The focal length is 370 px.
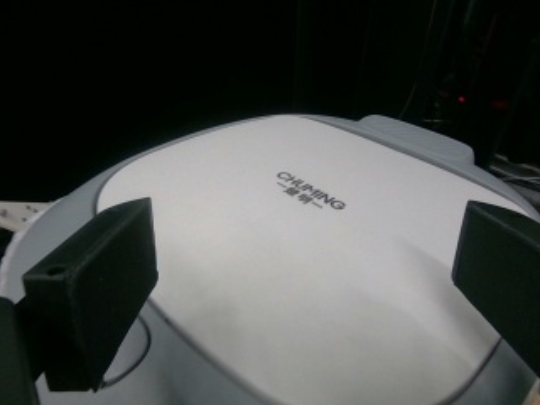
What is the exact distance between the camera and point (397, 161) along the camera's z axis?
189 mm

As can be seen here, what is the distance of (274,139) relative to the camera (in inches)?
8.12

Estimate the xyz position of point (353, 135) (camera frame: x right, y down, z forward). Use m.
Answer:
(0.048, -0.038, 0.211)

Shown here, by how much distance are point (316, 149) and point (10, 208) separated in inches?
12.36

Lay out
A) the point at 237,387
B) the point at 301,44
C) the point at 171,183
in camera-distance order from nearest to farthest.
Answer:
the point at 237,387
the point at 171,183
the point at 301,44

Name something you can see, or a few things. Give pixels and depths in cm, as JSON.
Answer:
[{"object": "lid", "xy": [282, 253], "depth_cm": 13.6}]

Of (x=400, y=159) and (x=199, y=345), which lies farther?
(x=400, y=159)

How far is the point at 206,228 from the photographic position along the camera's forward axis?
0.483 feet

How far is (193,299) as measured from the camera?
112mm

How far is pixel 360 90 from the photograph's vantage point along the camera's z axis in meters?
1.55

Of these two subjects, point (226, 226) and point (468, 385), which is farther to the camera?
point (226, 226)

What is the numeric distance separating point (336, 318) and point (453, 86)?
210.6 centimetres

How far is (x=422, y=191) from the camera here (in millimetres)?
170

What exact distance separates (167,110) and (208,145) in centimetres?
115.7

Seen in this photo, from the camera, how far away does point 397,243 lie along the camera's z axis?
0.14 metres

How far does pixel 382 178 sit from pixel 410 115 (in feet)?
4.83

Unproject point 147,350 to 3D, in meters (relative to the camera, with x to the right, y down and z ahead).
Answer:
(-0.034, 0.041, 0.101)

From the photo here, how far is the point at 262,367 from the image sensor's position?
101 mm
